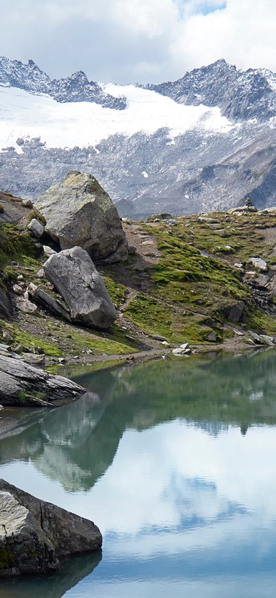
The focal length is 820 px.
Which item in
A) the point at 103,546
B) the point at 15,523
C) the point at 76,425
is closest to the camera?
the point at 15,523

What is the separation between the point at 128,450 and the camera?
62764 millimetres

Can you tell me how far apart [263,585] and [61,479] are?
19480mm

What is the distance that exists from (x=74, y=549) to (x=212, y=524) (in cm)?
1117

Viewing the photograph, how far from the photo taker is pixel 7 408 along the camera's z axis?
66.7 meters

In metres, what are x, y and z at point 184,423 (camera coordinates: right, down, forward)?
(4.12, 11.14, 73.69)

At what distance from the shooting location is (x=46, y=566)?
3407 cm

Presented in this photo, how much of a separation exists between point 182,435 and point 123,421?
588 centimetres

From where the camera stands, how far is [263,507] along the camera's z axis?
4897 centimetres

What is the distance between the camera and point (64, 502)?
4750cm

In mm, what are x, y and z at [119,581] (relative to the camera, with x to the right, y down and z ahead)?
(-779, 11982, 35202)

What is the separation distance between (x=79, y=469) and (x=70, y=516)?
62.2 feet

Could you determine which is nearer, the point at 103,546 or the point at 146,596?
the point at 146,596

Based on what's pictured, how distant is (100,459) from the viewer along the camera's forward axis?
59.5 metres

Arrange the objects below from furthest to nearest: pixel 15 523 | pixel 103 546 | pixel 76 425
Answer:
1. pixel 76 425
2. pixel 103 546
3. pixel 15 523

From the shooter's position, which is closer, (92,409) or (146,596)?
(146,596)

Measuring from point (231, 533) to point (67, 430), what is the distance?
24.2m

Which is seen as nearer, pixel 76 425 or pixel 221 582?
pixel 221 582

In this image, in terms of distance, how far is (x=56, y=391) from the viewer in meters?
72.2

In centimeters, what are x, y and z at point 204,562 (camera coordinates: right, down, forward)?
(310, 1224, 3843)

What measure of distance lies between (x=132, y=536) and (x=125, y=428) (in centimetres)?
2775

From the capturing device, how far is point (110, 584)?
114 ft

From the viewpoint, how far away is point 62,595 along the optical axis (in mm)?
33043
